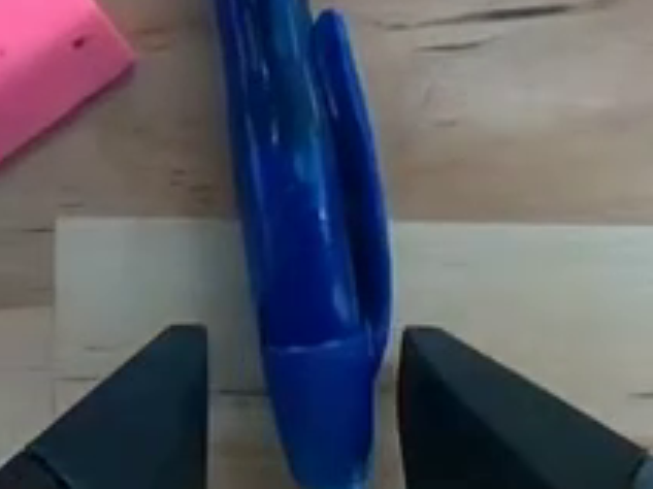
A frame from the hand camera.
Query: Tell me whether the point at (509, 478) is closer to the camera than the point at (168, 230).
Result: Yes
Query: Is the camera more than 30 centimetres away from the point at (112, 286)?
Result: No
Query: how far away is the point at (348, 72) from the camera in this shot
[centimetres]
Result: 10.1 centimetres
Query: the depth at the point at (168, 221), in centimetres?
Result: 10.5 centimetres
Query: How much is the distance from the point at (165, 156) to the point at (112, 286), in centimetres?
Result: 1.5 centimetres
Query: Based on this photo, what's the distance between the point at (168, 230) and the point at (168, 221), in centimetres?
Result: 0.1 centimetres
